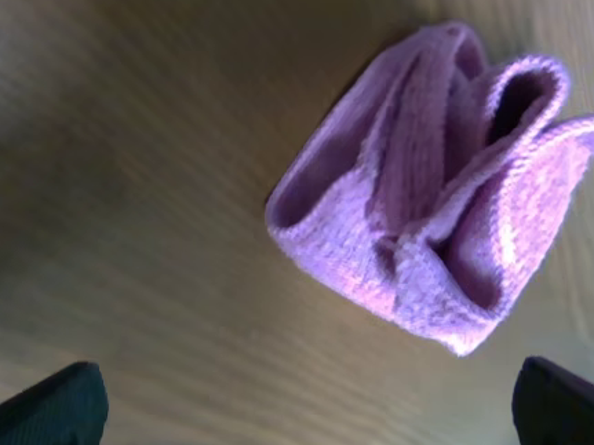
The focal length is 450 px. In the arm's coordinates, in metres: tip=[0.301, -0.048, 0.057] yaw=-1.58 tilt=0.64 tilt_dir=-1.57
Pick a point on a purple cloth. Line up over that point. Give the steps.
Purple cloth: pixel (418, 203)
Going straight down, the gripper lands at: (172, 251)
Gap right in the picture ≈ 0.066 m
Gap up in the picture ≈ 0.016 m
Picture right, in the arm's axes = (cos(yaw), sin(yaw)) = (cos(-1.58), sin(-1.58)) = (-0.009, -1.000)
Picture up, in the arm's axes = (-sin(yaw), cos(yaw)) = (1.000, -0.009)
Move = gap right × picture right + gap up × picture up = 0.066 × (-0.009, -1.000) + 0.016 × (1.000, -0.009) = (0.015, -0.066) m
Target = tip + move = (0.301, -0.048) + (0.015, -0.066) = (0.316, -0.114) m
Distance to move = √(0.015² + (-0.066)²) = 0.068 m
Lined up before the move (within 0.02 m)? 0.068 ≥ 0.02, so no
